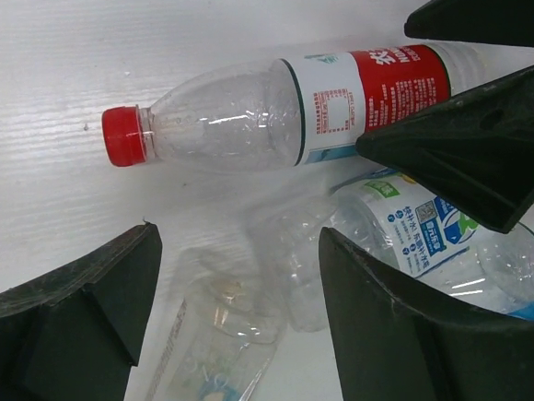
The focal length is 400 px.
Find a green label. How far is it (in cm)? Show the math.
Position in the image: (378, 185)
Opposite edges: (370, 180), (397, 196)
Apparent size = √((397 − 370)² + (196 − 180)²) = 31 px
Real size ≈ 1.9 cm
Distance = focal length × real size / apparent size = 400 × 1.9 / 31 = 24.5 cm
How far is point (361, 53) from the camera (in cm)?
22.2
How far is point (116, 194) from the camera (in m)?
0.250
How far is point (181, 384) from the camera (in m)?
0.273
